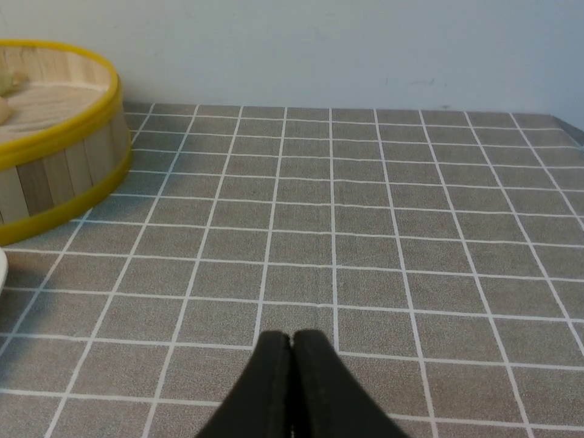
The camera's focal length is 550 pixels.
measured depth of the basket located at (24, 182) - 37.4 centimeters
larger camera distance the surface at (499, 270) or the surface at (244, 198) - the surface at (244, 198)
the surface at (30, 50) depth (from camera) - 54.1 centimeters
